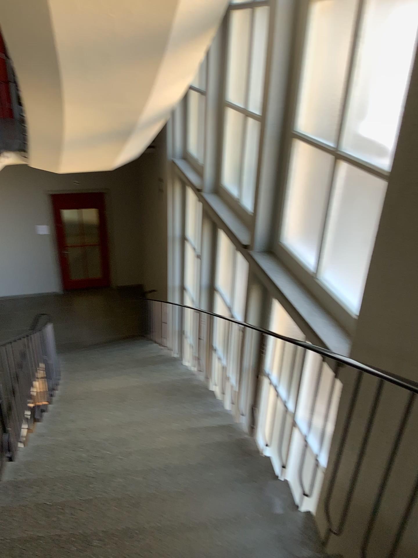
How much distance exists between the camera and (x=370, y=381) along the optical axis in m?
2.35

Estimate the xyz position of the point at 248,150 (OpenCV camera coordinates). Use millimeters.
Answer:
(312, -954, 3592)

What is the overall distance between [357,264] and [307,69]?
4.89 ft

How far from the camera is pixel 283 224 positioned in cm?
367

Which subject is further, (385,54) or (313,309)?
(313,309)

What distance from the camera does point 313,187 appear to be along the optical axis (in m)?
3.30

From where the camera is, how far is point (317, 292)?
3.14 metres

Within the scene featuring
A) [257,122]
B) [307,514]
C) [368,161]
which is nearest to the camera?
[307,514]

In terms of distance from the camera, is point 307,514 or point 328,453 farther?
point 328,453

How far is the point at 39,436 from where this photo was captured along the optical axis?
3.36m

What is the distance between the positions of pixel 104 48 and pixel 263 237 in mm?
1824

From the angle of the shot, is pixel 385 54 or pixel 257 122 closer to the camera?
pixel 385 54

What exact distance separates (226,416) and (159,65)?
9.47ft

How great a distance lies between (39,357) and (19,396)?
38 cm

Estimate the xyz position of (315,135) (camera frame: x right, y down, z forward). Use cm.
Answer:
(77, -98, 329)

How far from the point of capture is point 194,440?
3.23 metres

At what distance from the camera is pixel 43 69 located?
363 centimetres

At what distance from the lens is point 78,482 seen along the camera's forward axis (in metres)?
2.61

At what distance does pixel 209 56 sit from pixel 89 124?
1.40 metres

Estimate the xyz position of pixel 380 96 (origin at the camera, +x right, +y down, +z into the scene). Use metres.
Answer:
(0.81, -0.83, 2.16)

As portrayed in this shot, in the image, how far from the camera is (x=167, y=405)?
13.4ft

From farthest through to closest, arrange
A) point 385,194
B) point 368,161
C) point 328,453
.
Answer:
point 328,453 → point 368,161 → point 385,194

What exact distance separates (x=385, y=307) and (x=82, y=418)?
265 centimetres
